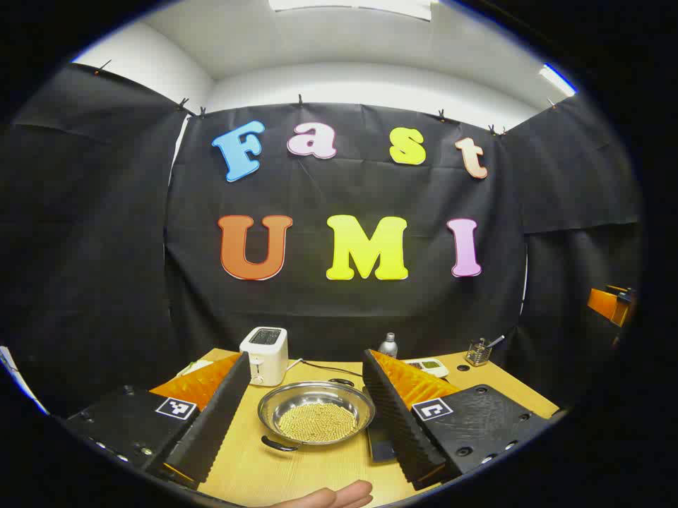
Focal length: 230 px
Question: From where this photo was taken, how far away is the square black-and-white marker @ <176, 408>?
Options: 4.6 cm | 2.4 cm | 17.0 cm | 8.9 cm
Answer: 4.6 cm

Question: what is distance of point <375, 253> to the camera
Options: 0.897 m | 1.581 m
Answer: 0.897 m

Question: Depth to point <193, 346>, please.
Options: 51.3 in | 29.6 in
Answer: 29.6 in

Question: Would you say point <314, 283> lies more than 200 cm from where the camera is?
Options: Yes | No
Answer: No

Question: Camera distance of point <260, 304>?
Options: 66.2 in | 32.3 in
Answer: 32.3 in

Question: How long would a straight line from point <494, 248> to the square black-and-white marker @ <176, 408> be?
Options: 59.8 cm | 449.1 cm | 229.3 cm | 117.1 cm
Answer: 117.1 cm

